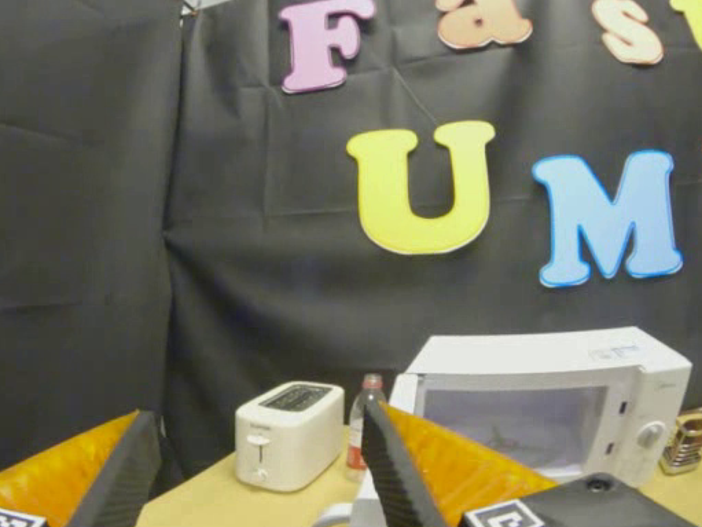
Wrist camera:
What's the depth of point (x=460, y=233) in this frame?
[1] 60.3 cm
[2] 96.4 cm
[2] 96.4 cm
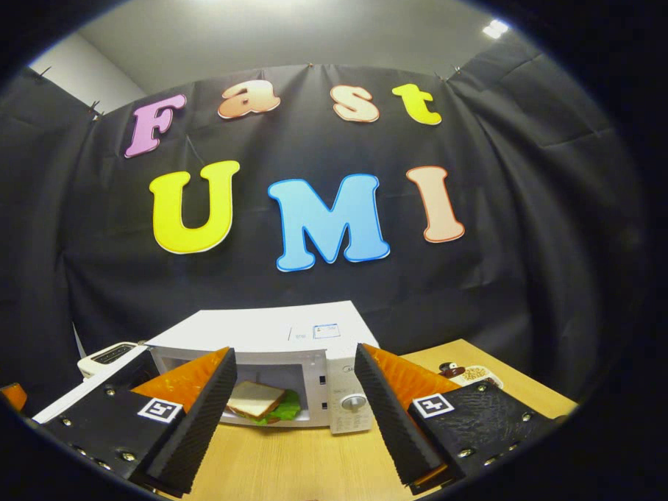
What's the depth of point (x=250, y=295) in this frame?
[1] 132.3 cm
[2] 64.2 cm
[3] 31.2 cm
[2] 64.2 cm
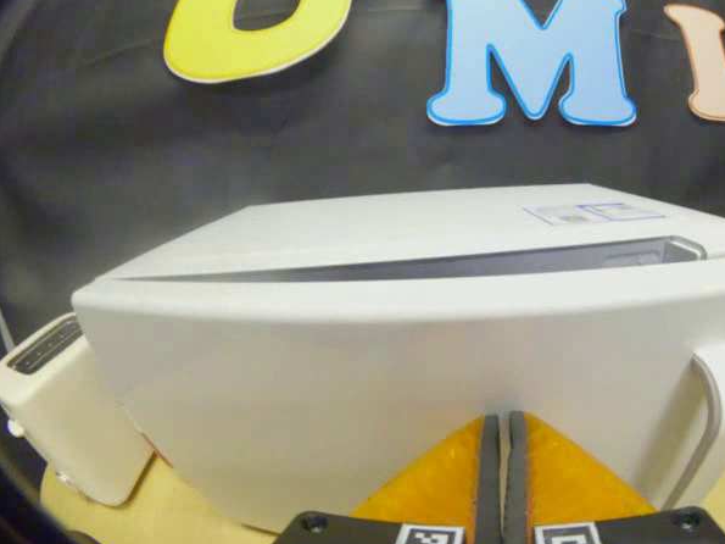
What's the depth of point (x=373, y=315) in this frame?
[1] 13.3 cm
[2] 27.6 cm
[1] 13.3 cm
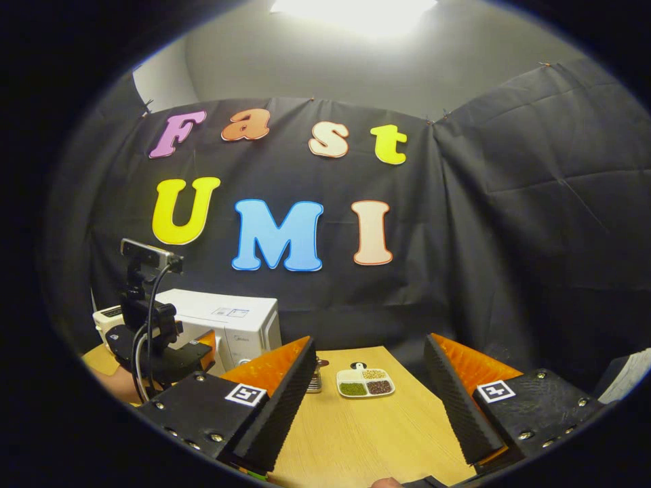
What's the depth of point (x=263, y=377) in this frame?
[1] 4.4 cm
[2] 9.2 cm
[2] 9.2 cm
